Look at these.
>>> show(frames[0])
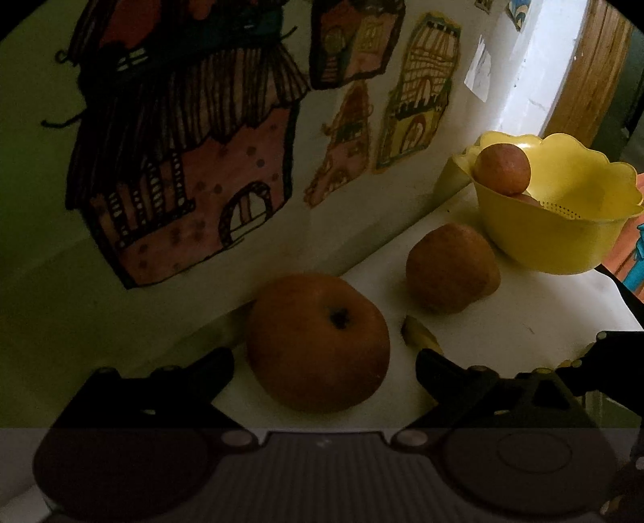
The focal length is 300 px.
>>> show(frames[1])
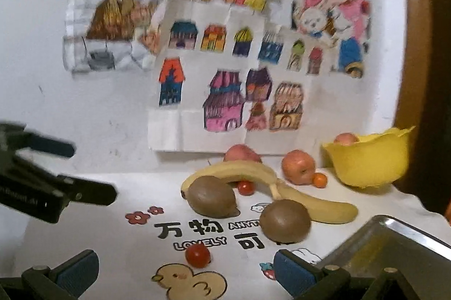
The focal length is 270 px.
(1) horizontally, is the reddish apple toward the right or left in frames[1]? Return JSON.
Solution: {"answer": "right"}
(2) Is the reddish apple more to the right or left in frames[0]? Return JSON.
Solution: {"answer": "right"}
